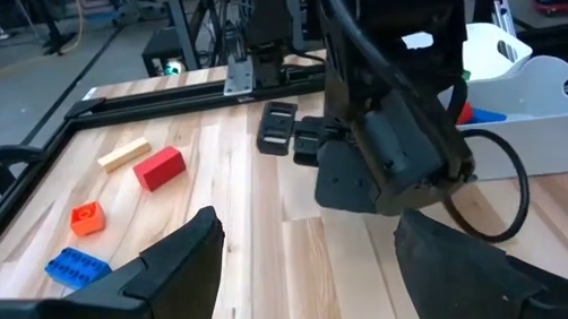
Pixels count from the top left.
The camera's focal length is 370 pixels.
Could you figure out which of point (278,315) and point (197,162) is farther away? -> point (197,162)
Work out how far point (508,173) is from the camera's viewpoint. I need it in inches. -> 15.9
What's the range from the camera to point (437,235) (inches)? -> 3.4
